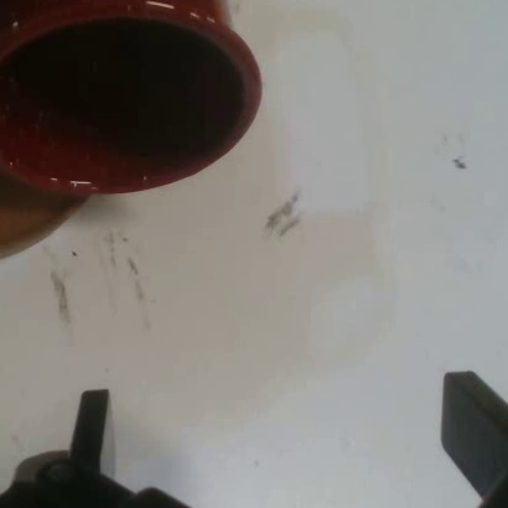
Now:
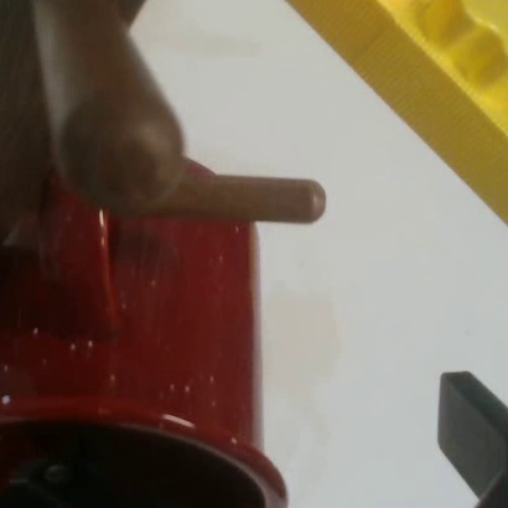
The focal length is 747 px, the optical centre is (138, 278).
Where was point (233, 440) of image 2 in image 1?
[207, 17]
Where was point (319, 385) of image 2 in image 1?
[329, 42]
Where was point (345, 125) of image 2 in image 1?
out of view
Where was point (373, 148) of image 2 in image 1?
out of view
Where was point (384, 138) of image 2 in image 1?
out of view
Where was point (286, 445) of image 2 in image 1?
[308, 97]
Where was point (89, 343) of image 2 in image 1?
out of view
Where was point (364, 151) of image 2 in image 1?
out of view
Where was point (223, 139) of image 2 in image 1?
out of view
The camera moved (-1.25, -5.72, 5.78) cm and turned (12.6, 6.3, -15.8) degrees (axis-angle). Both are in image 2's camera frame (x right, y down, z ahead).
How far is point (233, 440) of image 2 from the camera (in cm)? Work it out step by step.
Match in image 1: (207, 17)
Lens distortion: small
Corrected for the turn = (207, 17) rotated by (-12.6, -6.3, 15.8) degrees = (167, 206)
Disparity in y = 206 - 440 = -234 px
Pixels from centre = 206 - 278 = -72 px
Depth = (focal length * move down - pixels from centre * move ahead) / disparity = (747 * (-5.72) - (-72) * 5.78) / (-234) = (-4272.84 - (-416.16)) / (-234) = -3856.68 / (-234) = 16.5 cm
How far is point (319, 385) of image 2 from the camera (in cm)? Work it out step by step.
Match in image 1: (329, 42)
Lens distortion: small
Corrected for the turn = (329, 42) rotated by (-12.6, -6.3, 15.8) degrees = (271, 261)
Disparity in y = 261 - 385 = -124 px
Pixels from centre = 261 - 278 = -17 px
Depth = (focal length * move down - pixels from centre * move ahead) / disparity = (747 * (-5.72) - (-17) * 5.78) / (-124) = (-4272.84 - (-98.26)) / (-124) = -4174.58 / (-124) = 33.7 cm
